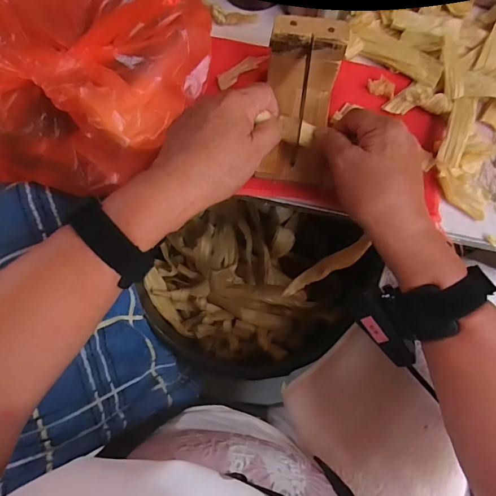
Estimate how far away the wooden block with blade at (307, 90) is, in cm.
33.1
